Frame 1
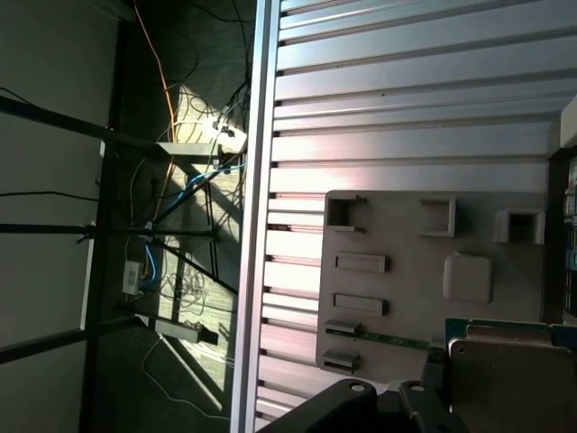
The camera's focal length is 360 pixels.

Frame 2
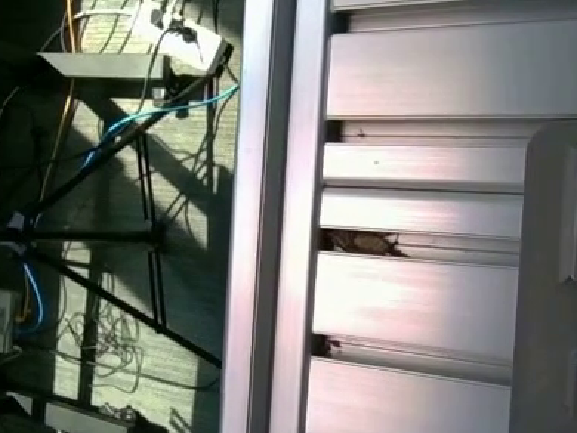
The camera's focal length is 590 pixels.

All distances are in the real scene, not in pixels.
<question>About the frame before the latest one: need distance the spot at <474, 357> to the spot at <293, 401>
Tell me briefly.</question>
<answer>Straight line: 29.3 centimeters.</answer>
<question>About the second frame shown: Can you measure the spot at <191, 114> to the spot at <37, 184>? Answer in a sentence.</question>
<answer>It's about 38.4 centimeters.</answer>
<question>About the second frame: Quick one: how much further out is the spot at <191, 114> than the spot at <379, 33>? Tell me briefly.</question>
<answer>By about 90.5 centimeters.</answer>
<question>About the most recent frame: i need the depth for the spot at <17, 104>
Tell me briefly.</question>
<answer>Around 128.4 centimeters.</answer>
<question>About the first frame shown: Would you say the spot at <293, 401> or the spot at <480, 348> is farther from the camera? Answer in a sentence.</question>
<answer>The spot at <293, 401> is more distant.</answer>
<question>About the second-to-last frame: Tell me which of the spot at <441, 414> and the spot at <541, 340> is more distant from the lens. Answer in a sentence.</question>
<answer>I'd go with the spot at <541, 340>.</answer>
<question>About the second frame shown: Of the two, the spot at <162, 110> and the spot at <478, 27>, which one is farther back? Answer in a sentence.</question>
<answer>The spot at <162, 110> is the more distant one.</answer>
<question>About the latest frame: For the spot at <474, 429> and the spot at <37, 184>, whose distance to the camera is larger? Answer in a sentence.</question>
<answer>The spot at <37, 184> is farther.</answer>
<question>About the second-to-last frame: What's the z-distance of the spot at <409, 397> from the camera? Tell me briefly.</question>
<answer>10.8 centimeters from the camera.</answer>
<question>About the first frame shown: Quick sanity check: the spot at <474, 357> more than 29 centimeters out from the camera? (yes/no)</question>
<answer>No</answer>
